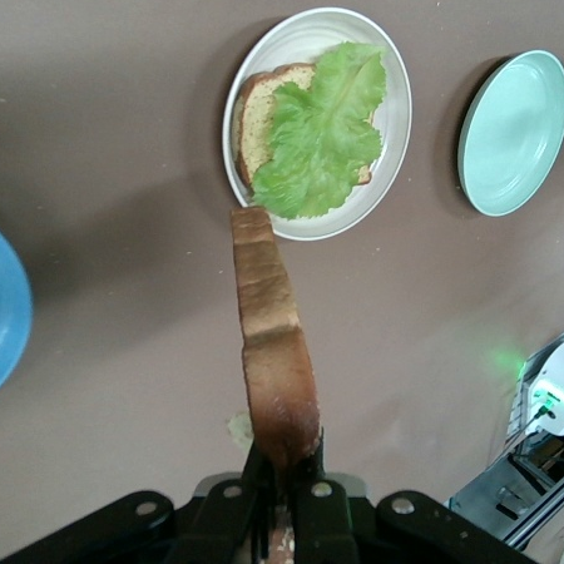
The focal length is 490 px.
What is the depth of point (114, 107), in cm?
34.0
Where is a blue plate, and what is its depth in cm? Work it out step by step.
Pixel: (513, 128)
Opposite edges: (480, 211), (546, 52)
Apparent size = sqrt((546 - 480)**2 + (211 - 52)**2) = 172 px
Real size ~ 19.6 cm
Depth = focal length * real size / apparent size = 490 * 19.6 / 172 = 55.8 cm
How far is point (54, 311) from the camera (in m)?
0.371
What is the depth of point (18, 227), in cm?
33.4
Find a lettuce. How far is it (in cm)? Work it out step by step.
Pixel: (323, 138)
Opposite edges: (304, 216), (347, 43)
Apparent size = sqrt((347 - 304)**2 + (216 - 43)**2) = 178 px
Real size ~ 15.0 cm
Depth = focal length * real size / apparent size = 490 * 15.0 / 178 = 41.3 cm
